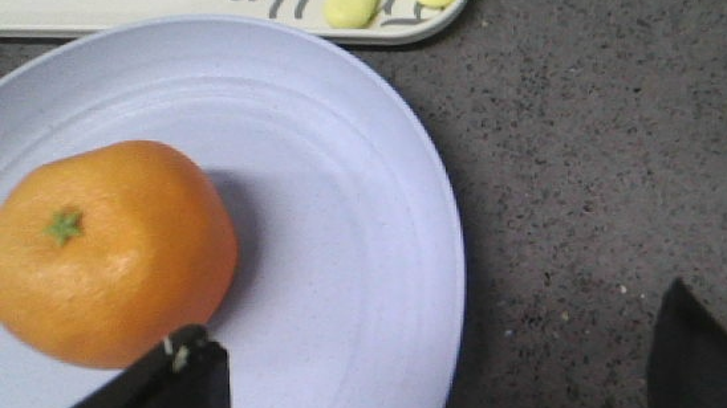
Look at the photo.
- Where is the orange left-right relative to the gripper fingers, and how far (centimeters)? Count right as positive.
= -9.1
- How far the fingers are from the plate at (337,322) (centimeters)?
= 12.1
- would 6 cm of forward travel leave the gripper short of the orange
True or false?
= true
